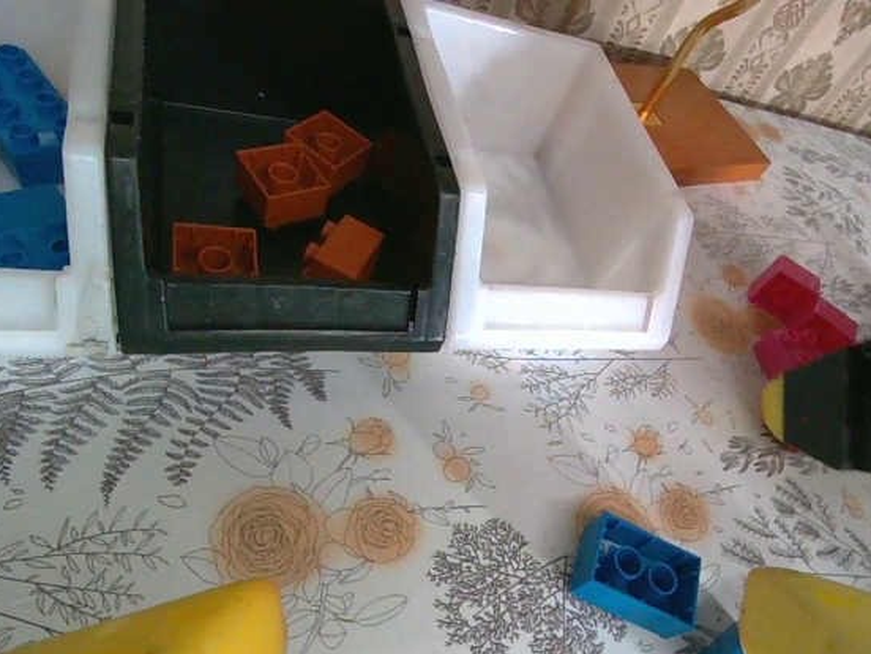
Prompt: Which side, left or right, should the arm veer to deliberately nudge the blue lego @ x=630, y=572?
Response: Right

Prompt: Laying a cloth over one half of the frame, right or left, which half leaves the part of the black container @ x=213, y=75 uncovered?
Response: Right

